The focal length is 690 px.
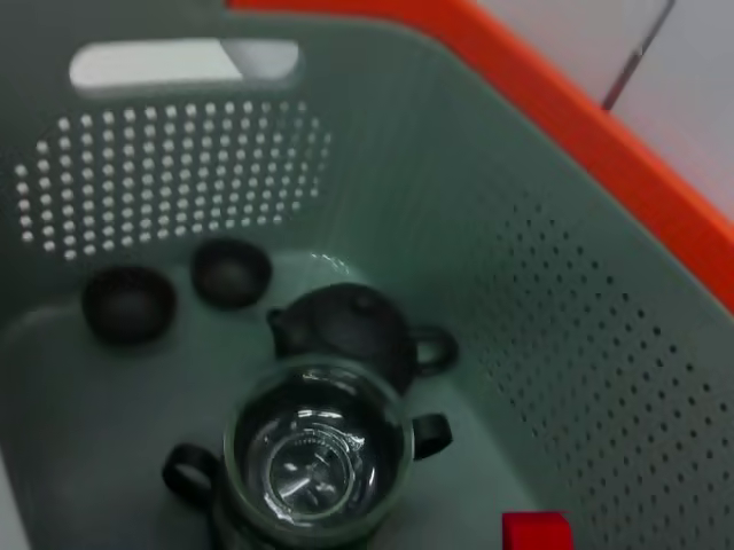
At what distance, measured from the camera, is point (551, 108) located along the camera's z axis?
33.0 cm

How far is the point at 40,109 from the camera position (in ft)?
0.985

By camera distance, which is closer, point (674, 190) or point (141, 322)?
point (674, 190)

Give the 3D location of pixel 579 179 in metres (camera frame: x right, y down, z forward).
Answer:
(0.096, -0.047, 0.325)

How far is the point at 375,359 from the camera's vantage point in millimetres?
376

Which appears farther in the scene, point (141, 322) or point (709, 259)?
point (141, 322)

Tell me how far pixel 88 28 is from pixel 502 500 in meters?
0.312

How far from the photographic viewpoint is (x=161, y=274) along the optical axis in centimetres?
40.8

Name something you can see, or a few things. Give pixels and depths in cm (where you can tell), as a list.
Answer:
- glass pot (315, 448)
- dark teapot (357, 327): 37.8 cm

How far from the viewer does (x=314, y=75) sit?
362 mm

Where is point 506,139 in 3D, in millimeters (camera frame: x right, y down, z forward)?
(67, -72, 354)

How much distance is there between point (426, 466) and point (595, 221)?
0.544 feet

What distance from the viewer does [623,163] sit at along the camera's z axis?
31.1 cm

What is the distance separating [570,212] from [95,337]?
26.2cm

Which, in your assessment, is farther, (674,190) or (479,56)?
(479,56)

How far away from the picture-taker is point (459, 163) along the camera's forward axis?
0.385 metres

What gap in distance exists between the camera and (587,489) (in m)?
0.358

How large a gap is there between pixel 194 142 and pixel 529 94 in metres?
0.169
